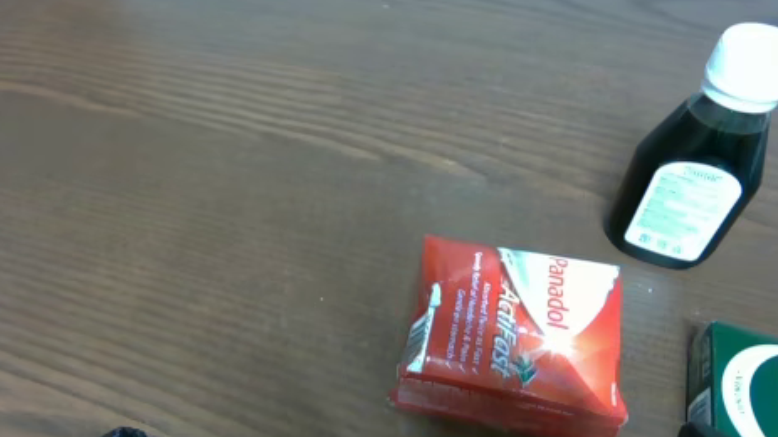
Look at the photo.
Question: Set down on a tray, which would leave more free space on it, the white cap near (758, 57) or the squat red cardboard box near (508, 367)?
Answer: The white cap

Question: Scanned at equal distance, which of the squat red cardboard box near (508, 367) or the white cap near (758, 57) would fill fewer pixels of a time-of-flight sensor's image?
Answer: The white cap

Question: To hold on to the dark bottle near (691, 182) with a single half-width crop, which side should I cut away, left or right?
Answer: Left

